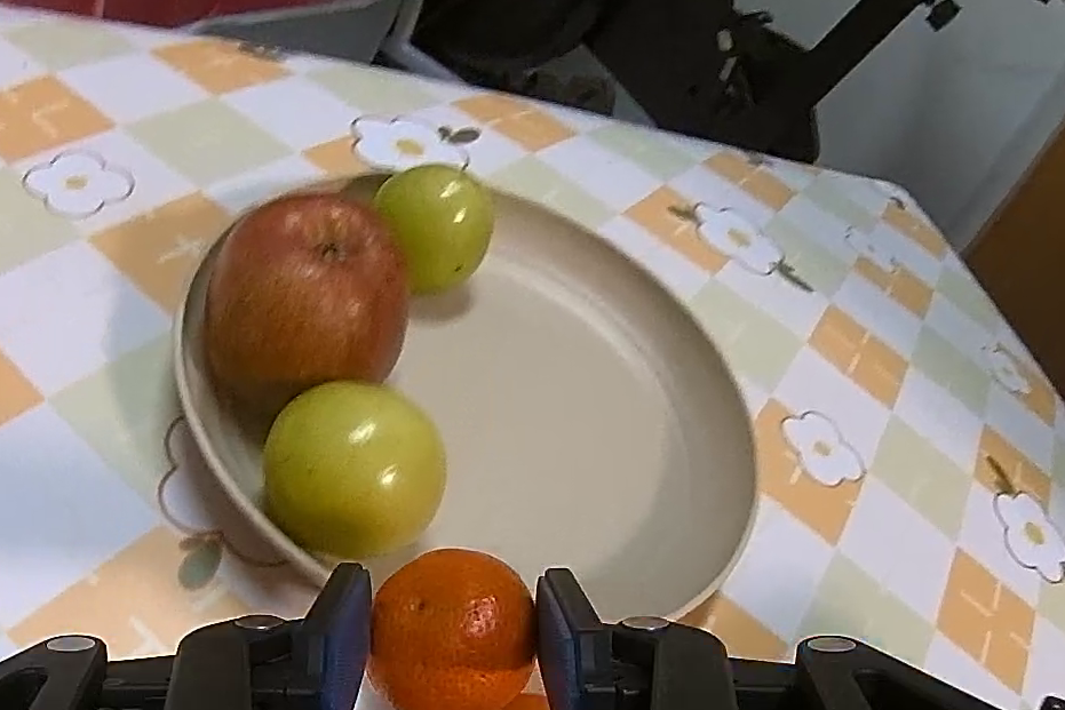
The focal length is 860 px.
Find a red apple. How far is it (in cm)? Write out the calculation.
Position in the image: (307, 300)
Opposite edges: (202, 335), (405, 262)
Apparent span = √((405 − 202)² + (335 − 262)²) = 216 px
Physical span ≈ 6.1 cm
Distance = focal length × physical span ÷ apparent span = 860 × 6.1 ÷ 216 = 24.3 cm
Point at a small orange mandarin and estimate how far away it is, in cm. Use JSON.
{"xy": [450, 628], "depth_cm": 14.2}
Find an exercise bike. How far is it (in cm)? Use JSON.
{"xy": [676, 22], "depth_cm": 115.7}
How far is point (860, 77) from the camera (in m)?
1.27
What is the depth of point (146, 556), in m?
0.22
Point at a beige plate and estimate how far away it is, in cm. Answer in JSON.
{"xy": [613, 412], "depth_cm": 30.4}
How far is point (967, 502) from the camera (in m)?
0.34
